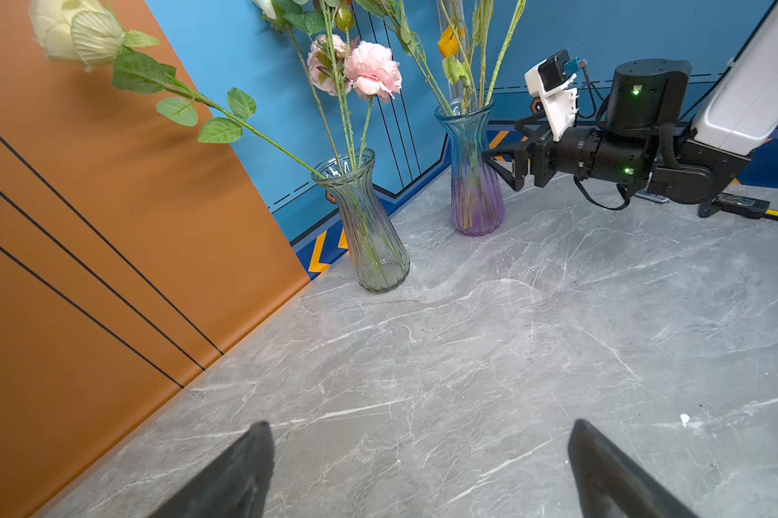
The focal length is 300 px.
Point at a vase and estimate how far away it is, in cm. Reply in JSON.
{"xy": [476, 192], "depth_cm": 56.5}
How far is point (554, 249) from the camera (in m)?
0.530
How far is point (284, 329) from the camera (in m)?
0.544
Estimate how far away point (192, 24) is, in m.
0.420
